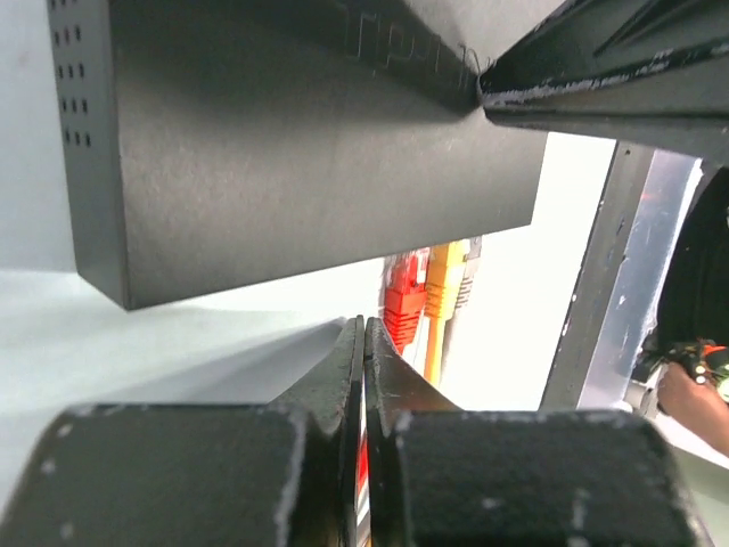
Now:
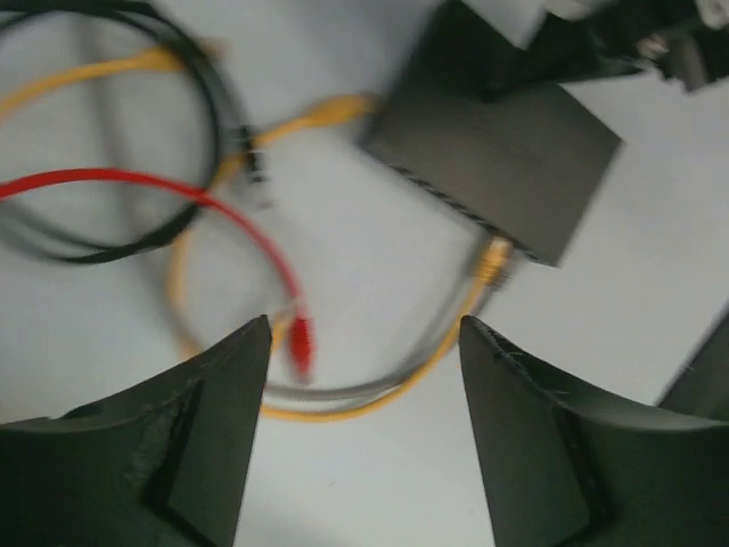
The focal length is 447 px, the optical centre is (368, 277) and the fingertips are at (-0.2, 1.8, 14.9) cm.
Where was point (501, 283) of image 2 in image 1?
[463, 294]
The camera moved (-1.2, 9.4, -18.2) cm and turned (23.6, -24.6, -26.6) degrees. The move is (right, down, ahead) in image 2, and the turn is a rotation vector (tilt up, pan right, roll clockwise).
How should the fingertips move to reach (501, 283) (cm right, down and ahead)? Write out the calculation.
Match in image 1: (463, 294)
Lens distortion: small
Without the rotation = (463, 294) rotated by (-23.6, 24.6, 26.6) degrees = (649, 633)
Disparity in y = 633 - 283 = 350 px
Pixels from centre = 633 - 277 = 356 px
Depth = (focal length * move down - pixels from centre * move ahead) / disparity = (447 * 9.4 - 356 * (-18.2)) / 350 = (4201.8 - (-6479.2)) / 350 = 10681 / 350 = 30.5 cm
Right of the camera = (x - centre x) * depth / focal length = (501 - 368) * 30.5 / 447 = 9.1 cm
Down from the camera = (y - centre y) * depth / focal length = (283 - 277) * 30.5 / 447 = 0.4 cm
From the fingertips = (right, down, depth) - fingertips = (9.1, 0.4, 30.5) - (-0.2, 1.8, 14.9) = (9.3, -1.4, 15.6) cm
Between the fingers? no
